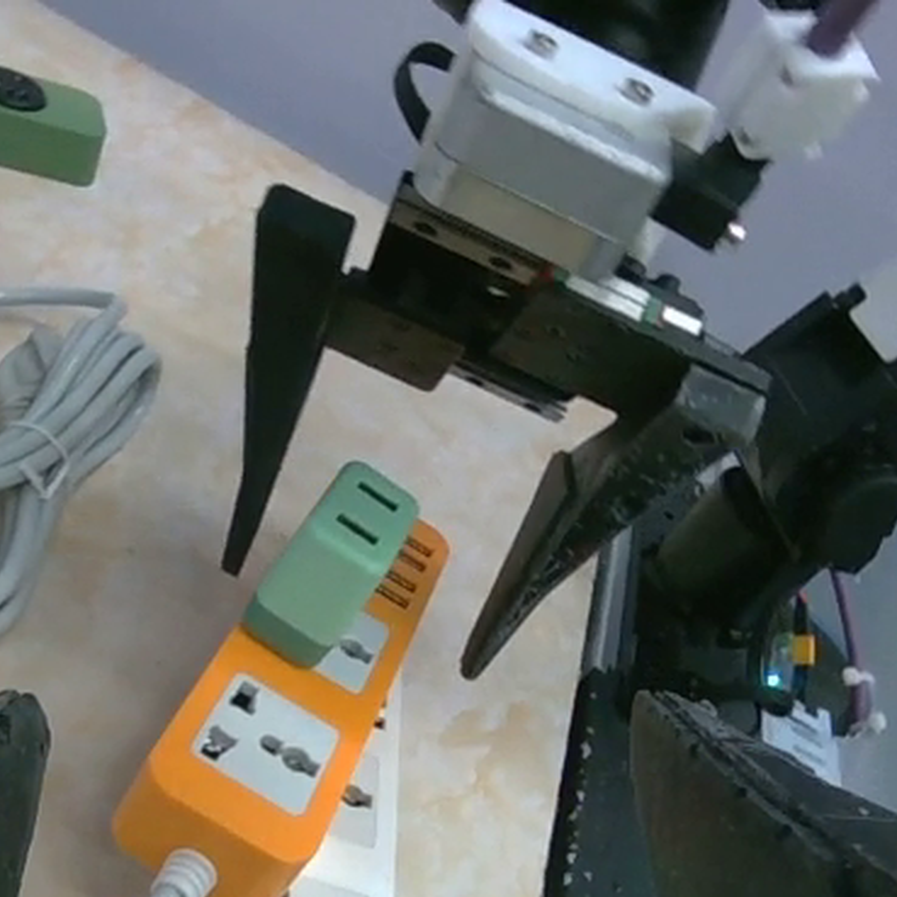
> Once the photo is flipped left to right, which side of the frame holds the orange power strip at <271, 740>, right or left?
right
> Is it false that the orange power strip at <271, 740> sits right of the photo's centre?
yes
